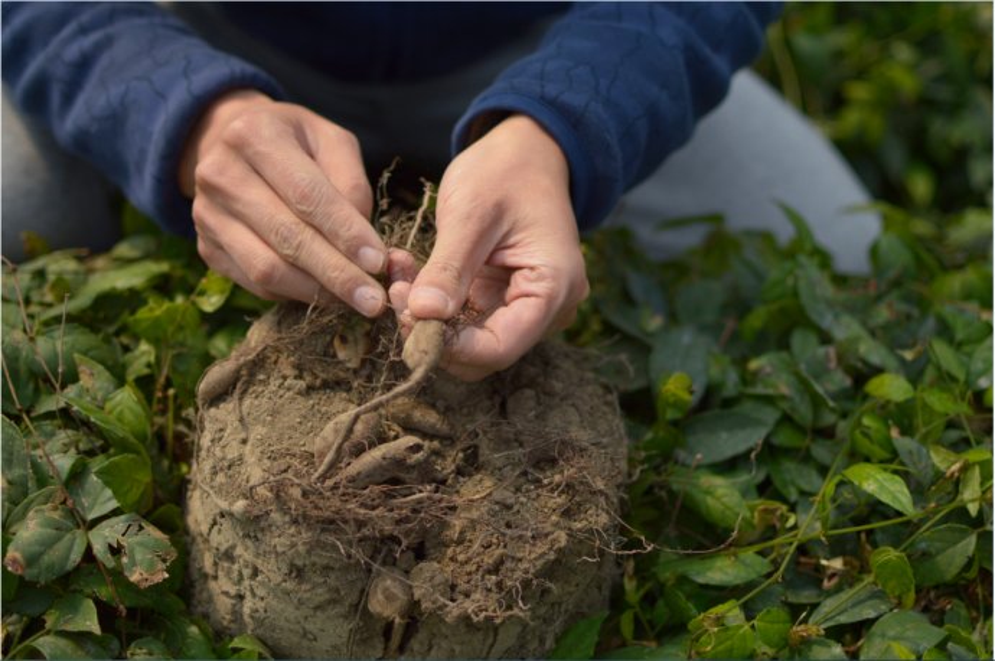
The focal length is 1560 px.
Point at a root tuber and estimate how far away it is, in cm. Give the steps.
Location: (420, 370)
Edges: (312, 479), (444, 324)
Size in the image = sqrt((444 - 312)^2 + (479 - 324)^2) = 204 px
True size: about 10.9 cm
Distance from the camera = focal length * true size / size in the image = 1560 * 10.9 / 204 = 83.4 cm
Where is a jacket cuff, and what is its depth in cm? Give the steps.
Location: (182, 130)
Edges: (150, 214), (232, 58)
Size in the image = sqrt((232 - 150)^2 + (214 - 58)^2) = 176 px
True size: about 11.0 cm
Distance from the camera = focal length * true size / size in the image = 1560 * 11.0 / 176 = 97.5 cm
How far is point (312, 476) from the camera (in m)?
0.842
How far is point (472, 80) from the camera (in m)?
1.269
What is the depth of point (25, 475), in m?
0.905
